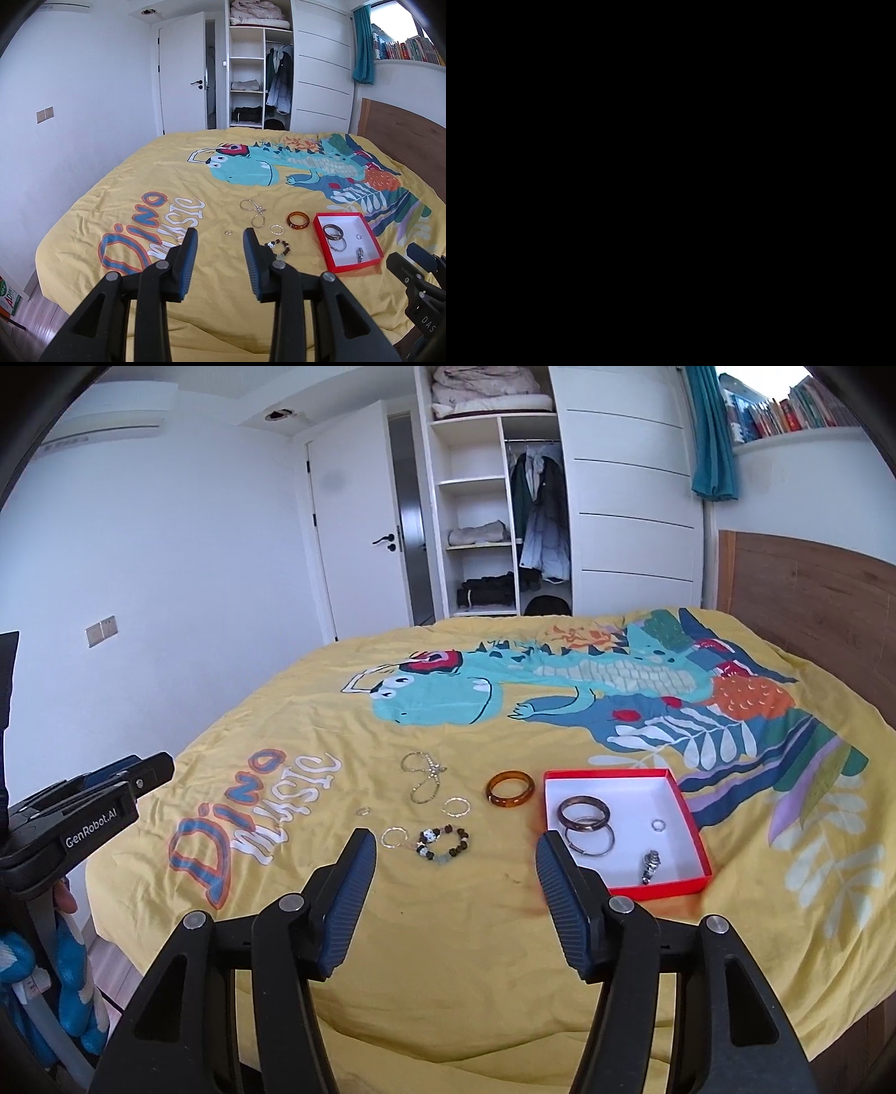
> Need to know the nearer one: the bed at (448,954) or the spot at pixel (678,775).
The bed at (448,954), I think.
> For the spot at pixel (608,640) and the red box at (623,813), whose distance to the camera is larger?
The spot at pixel (608,640) is deeper.
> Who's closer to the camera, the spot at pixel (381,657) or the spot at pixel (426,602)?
Pretty sure it's the spot at pixel (381,657).
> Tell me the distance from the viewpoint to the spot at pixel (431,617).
Depth: 2.248 metres.
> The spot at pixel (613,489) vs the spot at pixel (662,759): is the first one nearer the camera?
No
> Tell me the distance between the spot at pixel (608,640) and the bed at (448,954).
Just about 1.061 metres.
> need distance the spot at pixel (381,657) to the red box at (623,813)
I get 0.974 metres.
